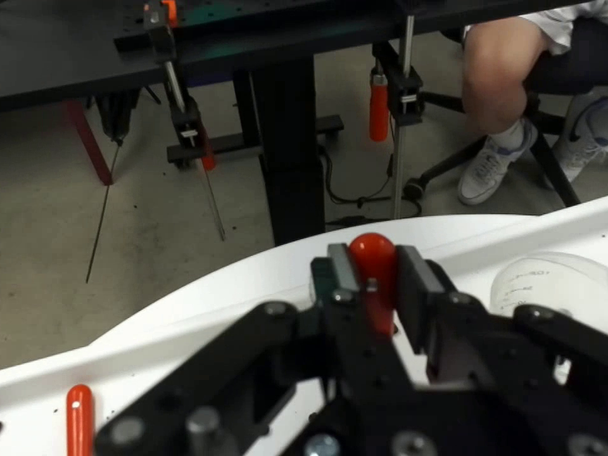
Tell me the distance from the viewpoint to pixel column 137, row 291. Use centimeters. Roughly 122.1 centimeters.
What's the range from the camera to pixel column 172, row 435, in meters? The depth is 0.082 meters.
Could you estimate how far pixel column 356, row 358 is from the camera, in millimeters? About 98 millimeters.
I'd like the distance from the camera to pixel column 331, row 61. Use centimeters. That's 192.0 centimeters.
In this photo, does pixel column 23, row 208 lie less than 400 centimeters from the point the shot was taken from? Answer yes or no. yes
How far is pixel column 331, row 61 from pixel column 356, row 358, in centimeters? I get 196.0 centimeters.
